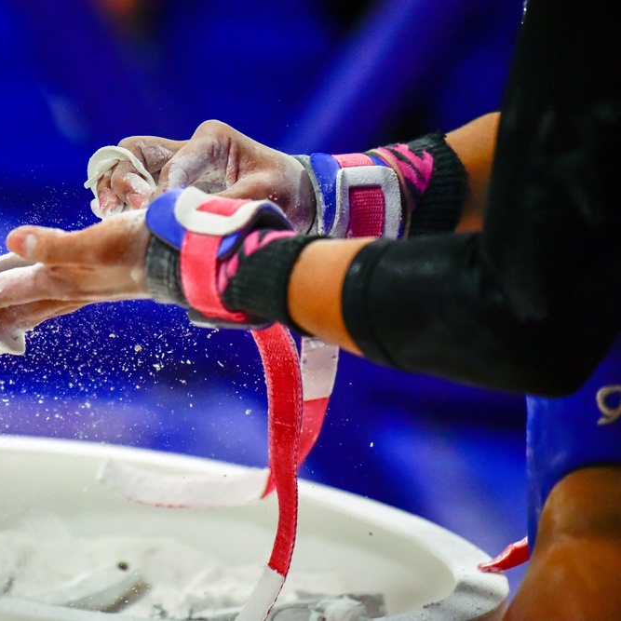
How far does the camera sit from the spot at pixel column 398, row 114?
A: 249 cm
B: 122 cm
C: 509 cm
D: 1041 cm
B
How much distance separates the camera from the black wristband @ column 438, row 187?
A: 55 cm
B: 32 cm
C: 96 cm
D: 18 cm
C
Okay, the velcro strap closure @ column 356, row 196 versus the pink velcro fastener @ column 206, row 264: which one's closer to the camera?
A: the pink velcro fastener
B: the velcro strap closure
A
